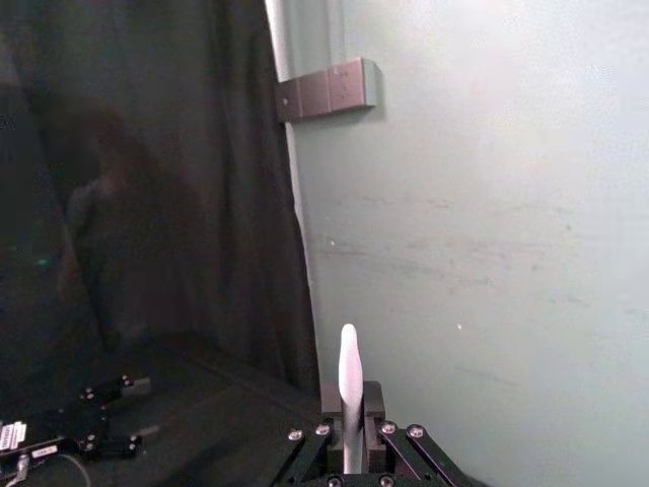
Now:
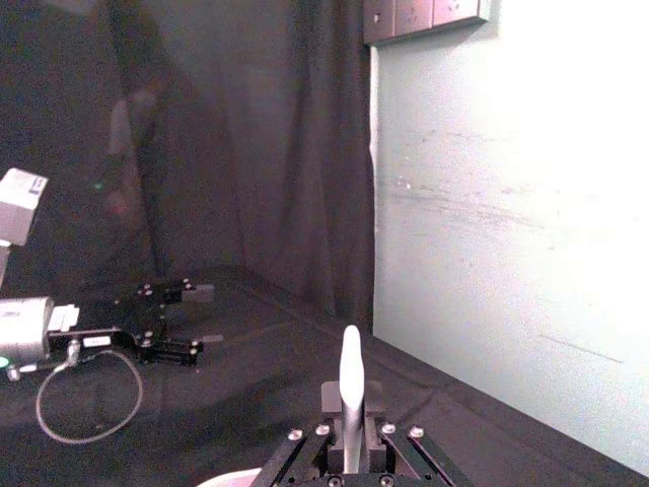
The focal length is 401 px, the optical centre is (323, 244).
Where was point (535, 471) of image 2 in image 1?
out of view
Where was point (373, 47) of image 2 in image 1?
[287, 124]
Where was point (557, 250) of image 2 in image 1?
[455, 294]
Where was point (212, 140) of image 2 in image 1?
[147, 222]
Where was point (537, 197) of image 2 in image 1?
[434, 250]
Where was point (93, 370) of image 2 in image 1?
[45, 472]
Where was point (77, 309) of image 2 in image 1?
[24, 426]
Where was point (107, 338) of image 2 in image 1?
[54, 447]
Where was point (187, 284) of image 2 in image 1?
[125, 381]
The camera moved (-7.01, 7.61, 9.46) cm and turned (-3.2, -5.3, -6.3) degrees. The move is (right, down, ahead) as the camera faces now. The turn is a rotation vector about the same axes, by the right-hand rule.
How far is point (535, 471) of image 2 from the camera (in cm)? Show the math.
Match in image 1: out of view, so can't triangulate
Estimated depth ~ 35.3 cm
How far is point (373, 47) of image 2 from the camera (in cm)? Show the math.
Match in image 1: (287, 124)
Lens distortion: small
Corrected for the turn = (287, 124) rotated by (3.2, 5.3, 6.3) degrees = (339, 98)
Disparity in y = 98 - 47 = 51 px
Pixels from centre = 98 - 244 = -146 px
Depth = (focal length * move down - pixels from centre * move ahead) / disparity = (401 * 7.61 - (-146) * 9.46) / 51 = (3051.61 - (-1381.16)) / 51 = 4432.77 / 51 = 86.9 cm
